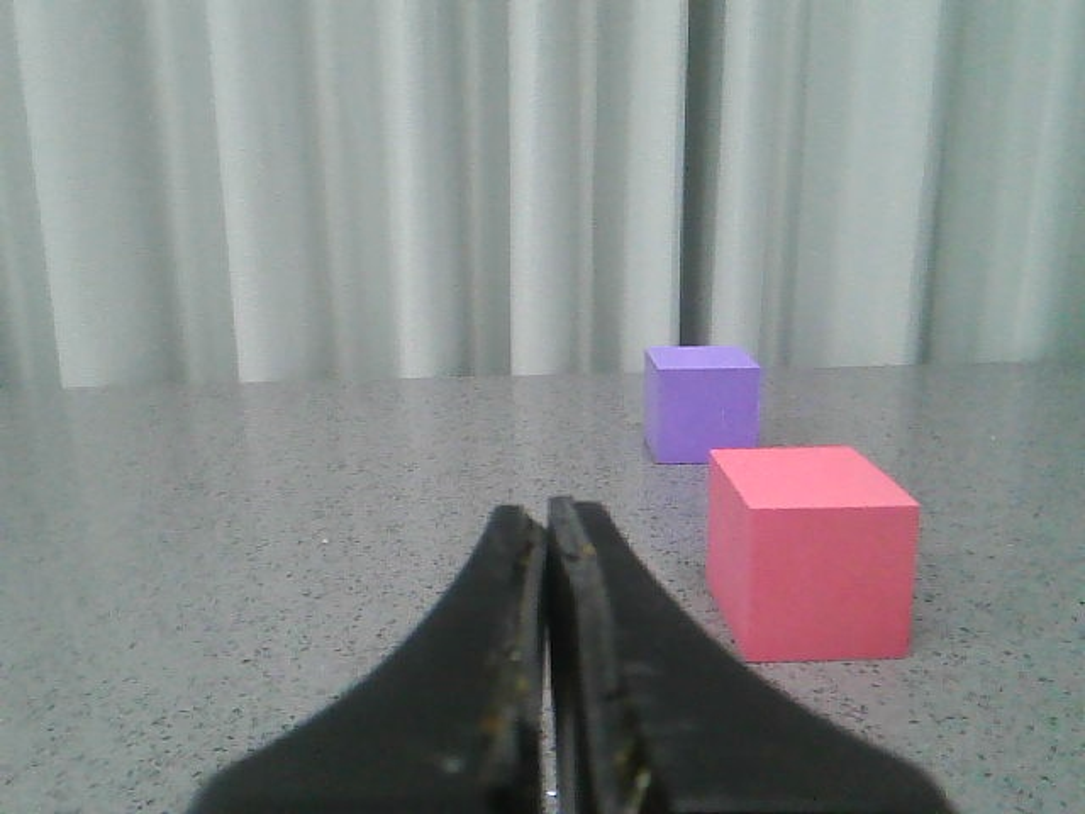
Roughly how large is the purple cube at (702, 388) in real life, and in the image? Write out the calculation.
Real span ≈ 7.4 cm
Opposite edges: (702, 346), (702, 462)
Apparent span = 462 − 346 = 116 px
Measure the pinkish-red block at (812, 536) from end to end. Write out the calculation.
Real span ≈ 8.1 cm
Opposite edges: (812, 448), (812, 658)
Apparent span = 658 − 448 = 210 px
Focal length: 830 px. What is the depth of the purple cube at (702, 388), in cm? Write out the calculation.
Depth = focal length × real span / apparent span = 830 × 7.4 / 116 = 52.9 cm
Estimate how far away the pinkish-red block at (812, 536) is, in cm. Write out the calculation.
Depth = focal length × real span / apparent span = 830 × 8.1 / 210 = 32.0 cm
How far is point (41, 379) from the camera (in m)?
0.709
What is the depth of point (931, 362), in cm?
74.1
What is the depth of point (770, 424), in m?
0.575
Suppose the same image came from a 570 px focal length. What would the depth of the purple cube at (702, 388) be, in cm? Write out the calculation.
Depth = focal length × real span / apparent span = 570 × 7.4 / 116 = 36.4 cm
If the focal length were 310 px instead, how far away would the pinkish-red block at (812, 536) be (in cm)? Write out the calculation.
Depth = focal length × real span / apparent span = 310 × 8.1 / 210 = 12.0 cm
